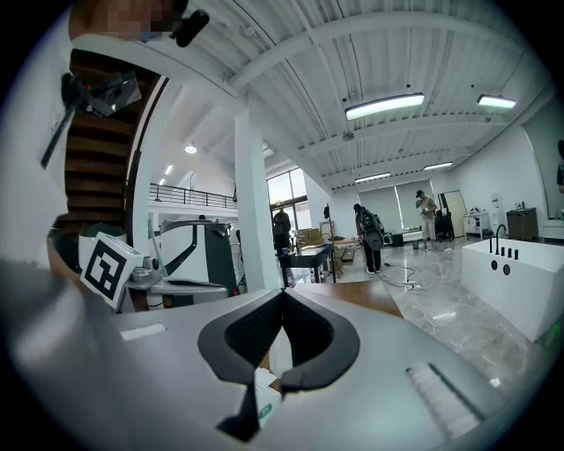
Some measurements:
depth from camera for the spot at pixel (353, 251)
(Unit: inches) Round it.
193 inches.
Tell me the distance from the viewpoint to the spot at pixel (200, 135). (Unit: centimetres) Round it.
381 centimetres.
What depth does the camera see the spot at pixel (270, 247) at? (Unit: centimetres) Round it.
123 centimetres.
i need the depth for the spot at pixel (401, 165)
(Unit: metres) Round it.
3.20 metres.
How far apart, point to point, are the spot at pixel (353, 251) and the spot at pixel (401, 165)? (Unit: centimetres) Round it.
356 centimetres.
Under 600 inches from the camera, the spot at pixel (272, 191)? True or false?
True.
